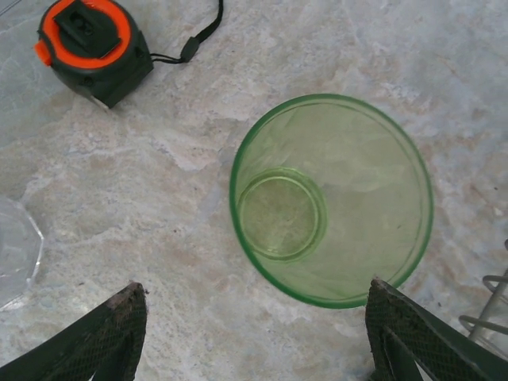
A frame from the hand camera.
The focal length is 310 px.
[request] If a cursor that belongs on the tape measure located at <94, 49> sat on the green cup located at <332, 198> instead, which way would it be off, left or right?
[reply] Right
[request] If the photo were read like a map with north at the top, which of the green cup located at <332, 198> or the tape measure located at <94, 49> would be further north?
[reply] The tape measure
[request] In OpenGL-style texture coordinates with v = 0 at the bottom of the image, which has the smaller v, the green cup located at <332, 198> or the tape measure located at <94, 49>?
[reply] The green cup
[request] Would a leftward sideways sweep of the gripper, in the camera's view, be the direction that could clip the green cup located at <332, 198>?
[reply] No
